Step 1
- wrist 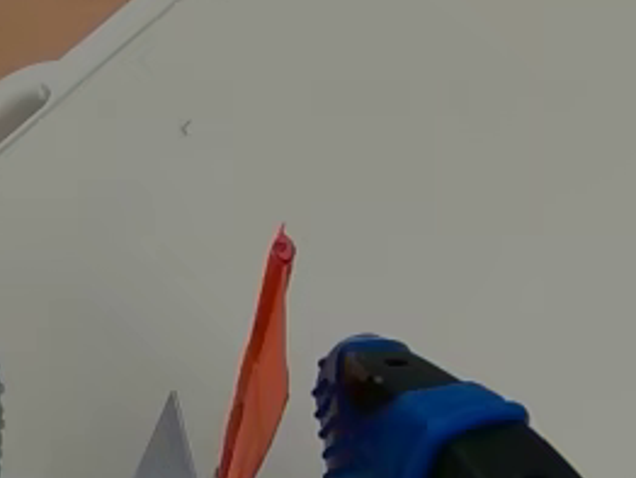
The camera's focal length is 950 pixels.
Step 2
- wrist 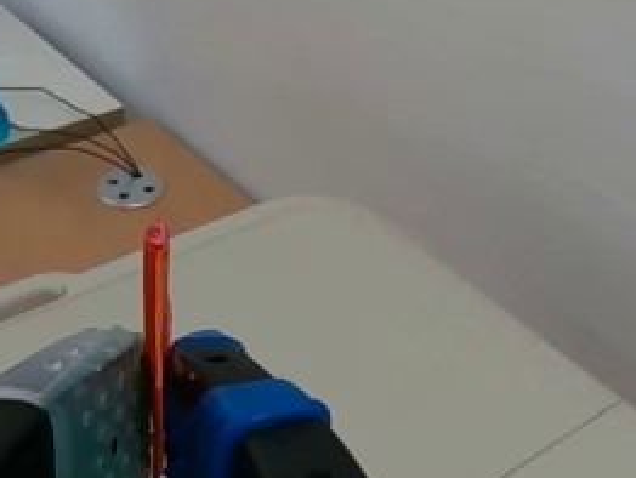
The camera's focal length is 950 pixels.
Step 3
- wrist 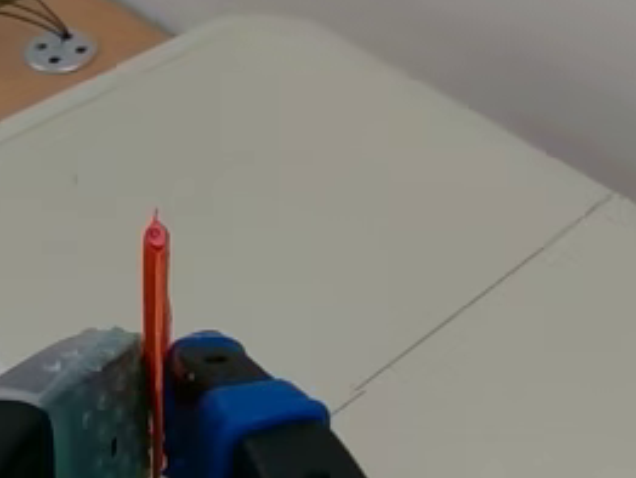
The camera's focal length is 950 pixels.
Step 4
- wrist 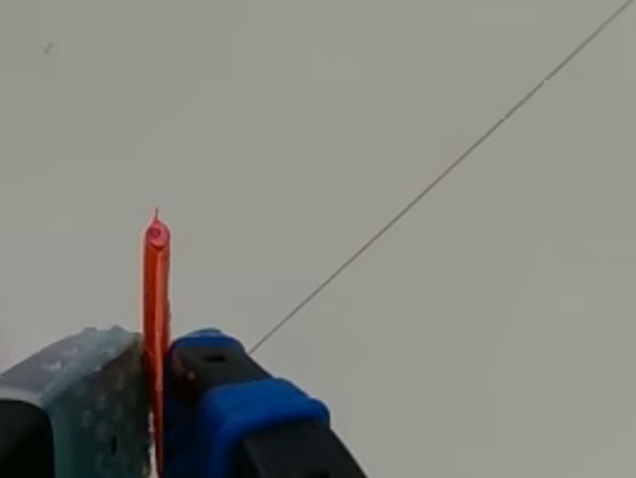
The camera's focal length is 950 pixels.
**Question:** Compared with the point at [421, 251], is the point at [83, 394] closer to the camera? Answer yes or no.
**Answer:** yes

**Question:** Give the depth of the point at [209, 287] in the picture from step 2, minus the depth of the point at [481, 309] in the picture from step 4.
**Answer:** 26.6 centimetres

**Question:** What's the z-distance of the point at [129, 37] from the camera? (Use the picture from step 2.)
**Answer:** 115.4 centimetres

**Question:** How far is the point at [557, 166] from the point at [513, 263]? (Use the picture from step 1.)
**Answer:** 4.1 centimetres

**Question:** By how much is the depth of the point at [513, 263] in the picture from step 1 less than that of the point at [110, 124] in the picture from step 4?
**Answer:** 11.4 centimetres

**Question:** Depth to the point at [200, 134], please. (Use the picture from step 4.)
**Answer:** 41.2 centimetres

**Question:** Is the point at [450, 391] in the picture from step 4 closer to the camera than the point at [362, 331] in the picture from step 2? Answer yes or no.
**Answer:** yes

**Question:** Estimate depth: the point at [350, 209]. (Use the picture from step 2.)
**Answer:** 68.8 centimetres

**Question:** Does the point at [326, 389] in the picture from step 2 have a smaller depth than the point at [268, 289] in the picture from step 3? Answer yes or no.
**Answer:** no

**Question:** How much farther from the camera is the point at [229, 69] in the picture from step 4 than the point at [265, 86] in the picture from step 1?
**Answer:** 7.1 centimetres

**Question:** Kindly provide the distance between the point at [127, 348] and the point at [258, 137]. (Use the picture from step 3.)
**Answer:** 42.9 centimetres

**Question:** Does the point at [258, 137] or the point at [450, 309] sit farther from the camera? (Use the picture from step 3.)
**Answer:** the point at [258, 137]

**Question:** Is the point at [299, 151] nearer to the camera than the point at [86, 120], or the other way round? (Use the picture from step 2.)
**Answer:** the point at [299, 151]

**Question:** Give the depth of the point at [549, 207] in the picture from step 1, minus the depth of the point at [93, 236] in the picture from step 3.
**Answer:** -16.4 centimetres

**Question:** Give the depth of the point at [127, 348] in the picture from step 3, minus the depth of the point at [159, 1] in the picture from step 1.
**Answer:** -28.1 centimetres

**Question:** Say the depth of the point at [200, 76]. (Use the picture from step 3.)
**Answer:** 58.2 centimetres

